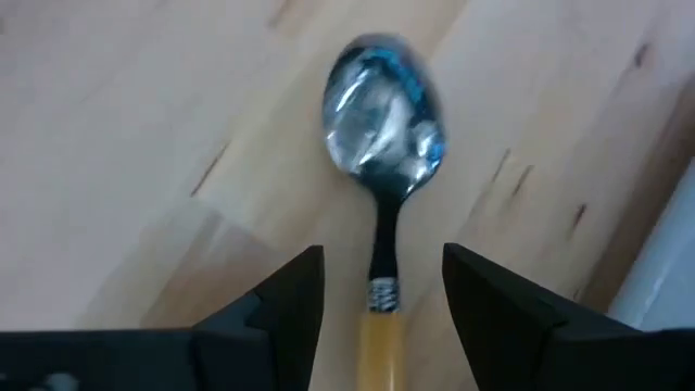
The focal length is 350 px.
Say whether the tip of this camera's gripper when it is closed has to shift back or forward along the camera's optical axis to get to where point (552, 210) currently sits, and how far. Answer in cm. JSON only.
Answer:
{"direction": "forward", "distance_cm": 2.2}

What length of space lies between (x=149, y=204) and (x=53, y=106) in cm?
4.3

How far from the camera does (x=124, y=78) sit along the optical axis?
0.12 m

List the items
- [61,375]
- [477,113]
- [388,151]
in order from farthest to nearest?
[477,113], [388,151], [61,375]

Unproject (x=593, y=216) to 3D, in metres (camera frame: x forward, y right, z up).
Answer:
(0.133, 0.093, -0.007)

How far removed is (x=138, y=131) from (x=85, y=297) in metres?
0.05

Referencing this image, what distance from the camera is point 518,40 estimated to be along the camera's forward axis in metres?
0.14

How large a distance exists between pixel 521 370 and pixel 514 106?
10.1 centimetres

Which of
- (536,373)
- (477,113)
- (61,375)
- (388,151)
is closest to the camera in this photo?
(61,375)

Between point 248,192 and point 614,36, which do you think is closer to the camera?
point 248,192

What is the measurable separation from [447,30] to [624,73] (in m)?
0.08

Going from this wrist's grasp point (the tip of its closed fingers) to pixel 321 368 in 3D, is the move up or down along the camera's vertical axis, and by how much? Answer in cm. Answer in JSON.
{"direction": "down", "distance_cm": 3.6}

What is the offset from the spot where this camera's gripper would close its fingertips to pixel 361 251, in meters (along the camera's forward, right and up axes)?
(0.010, -0.007, 0.001)

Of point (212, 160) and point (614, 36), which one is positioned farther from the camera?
point (614, 36)

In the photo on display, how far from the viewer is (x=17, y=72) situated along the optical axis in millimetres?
111

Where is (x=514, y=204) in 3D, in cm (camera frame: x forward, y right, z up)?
(12.9, 6.0, -0.2)

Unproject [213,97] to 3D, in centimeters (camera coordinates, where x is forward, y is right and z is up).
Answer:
(11.8, -4.7, 3.4)

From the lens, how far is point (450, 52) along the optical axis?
13.3 cm

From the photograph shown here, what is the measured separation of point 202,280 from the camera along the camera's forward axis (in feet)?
0.37

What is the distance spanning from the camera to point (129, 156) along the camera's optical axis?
11.3 cm

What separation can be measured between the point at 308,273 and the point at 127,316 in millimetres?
66

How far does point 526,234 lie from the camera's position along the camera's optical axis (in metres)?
0.13

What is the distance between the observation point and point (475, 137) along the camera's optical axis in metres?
0.13

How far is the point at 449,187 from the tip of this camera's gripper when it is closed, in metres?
0.04

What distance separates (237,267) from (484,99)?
10.8 cm

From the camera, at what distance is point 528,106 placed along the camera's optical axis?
0.443 feet
